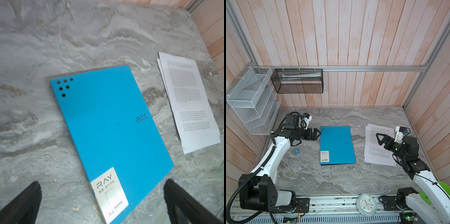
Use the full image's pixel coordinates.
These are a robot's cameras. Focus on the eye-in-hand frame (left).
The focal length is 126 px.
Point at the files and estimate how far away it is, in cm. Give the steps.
Location: (188, 101)
Endpoints: (176, 56), (203, 147)
Span in pixels = sqrt((203 - 176)^2 + (147 - 56)^2) = 95 px
Real span: about 32.7 cm
Distance from the camera = focal length * real span / span in pixels = 126 * 32.7 / 95 = 43.4 cm
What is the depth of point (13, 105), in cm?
24.8
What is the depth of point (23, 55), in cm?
27.8
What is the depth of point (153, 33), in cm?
47.0
